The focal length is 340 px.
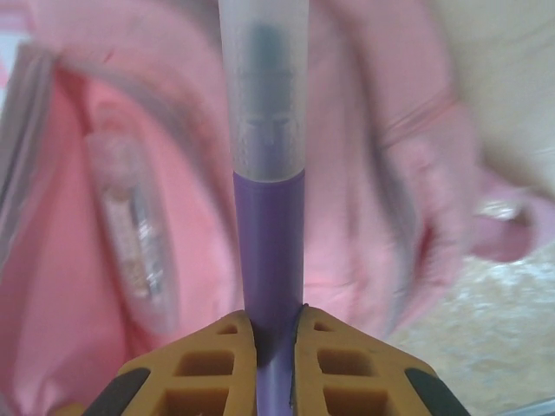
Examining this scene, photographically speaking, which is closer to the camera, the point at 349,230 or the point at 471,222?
the point at 349,230

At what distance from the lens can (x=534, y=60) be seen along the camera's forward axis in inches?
5.92

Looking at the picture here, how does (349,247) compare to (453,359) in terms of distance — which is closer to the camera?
(349,247)

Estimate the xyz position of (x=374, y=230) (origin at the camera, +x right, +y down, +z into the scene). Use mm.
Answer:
(40, 10, 139)

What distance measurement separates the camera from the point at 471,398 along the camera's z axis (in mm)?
265

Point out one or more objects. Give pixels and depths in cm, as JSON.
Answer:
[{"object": "frosted cap", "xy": [264, 86], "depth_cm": 5.6}, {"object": "purple marker", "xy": [270, 233], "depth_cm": 6.7}]

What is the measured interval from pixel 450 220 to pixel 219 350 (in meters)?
0.117

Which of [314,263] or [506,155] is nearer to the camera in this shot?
[314,263]

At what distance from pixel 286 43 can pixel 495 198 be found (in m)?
0.159

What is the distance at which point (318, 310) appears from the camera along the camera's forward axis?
3.49 inches

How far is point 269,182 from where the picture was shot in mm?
63

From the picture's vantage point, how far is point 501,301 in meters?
0.213

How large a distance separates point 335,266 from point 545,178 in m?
0.120

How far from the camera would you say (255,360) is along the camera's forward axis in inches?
2.63

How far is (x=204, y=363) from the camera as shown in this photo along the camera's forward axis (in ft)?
0.237

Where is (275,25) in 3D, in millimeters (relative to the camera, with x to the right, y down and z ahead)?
(0, -29, 54)

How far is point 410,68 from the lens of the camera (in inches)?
5.67

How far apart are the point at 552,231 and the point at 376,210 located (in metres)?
0.114
